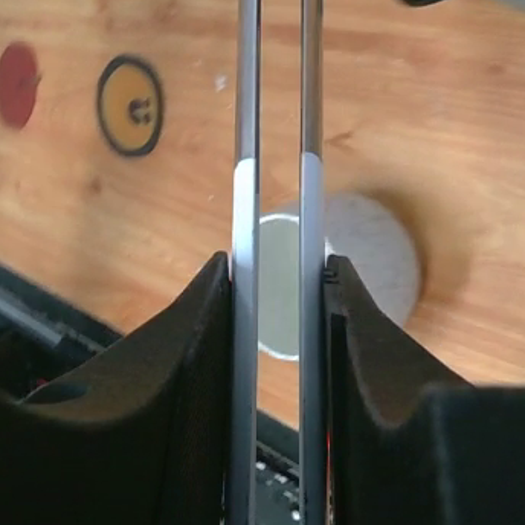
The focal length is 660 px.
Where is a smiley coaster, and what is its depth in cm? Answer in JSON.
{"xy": [130, 96], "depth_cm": 55.1}
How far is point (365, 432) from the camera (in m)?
0.06
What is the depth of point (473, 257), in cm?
37.4
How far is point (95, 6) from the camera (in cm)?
58.0
